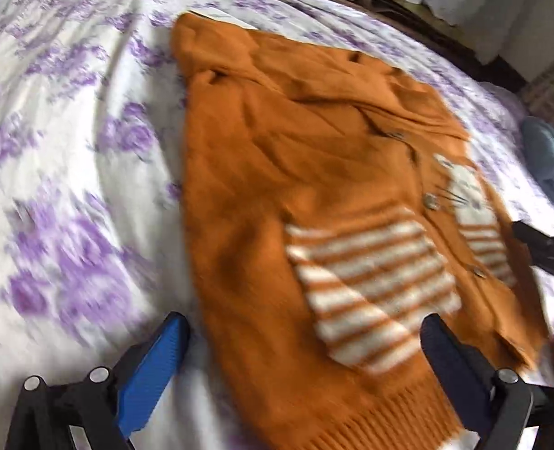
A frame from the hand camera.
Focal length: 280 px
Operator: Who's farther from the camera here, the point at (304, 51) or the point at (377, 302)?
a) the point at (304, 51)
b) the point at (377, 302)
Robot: a
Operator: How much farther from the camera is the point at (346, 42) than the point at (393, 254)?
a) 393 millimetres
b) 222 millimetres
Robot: b
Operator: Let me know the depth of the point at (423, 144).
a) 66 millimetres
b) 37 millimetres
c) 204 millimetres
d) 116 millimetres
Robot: c
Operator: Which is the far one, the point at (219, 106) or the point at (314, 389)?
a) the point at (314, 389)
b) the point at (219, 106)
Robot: b
